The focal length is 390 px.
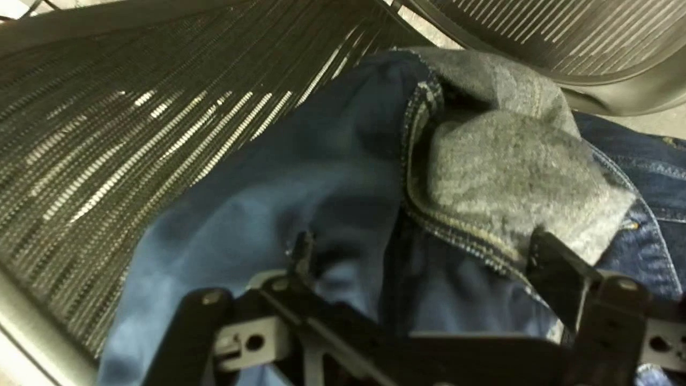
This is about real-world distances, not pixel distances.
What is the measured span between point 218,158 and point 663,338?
0.218m

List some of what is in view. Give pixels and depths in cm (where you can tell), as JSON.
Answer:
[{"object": "black mesh chair", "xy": [107, 133]}, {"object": "denim jacket", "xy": [343, 160], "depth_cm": 17.0}]

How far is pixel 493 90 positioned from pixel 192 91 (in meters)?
0.181

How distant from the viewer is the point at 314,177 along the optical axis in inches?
6.46

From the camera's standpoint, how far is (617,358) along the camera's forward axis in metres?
0.079

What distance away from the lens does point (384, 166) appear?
6.97 inches

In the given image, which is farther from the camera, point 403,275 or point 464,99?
point 464,99

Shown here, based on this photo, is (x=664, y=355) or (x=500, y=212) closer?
(x=664, y=355)

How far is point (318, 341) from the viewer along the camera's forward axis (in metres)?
0.091

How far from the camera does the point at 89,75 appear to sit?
0.676ft

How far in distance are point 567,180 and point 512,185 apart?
2.2 centimetres

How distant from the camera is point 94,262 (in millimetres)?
175

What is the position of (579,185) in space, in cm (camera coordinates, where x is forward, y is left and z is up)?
(16.3, -9.7, 0.4)

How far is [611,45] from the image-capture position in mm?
521

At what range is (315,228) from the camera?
0.512 feet

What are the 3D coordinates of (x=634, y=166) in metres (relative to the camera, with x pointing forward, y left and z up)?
(0.339, -0.250, 0.024)

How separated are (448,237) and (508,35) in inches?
21.41

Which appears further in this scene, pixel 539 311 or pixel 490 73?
pixel 490 73
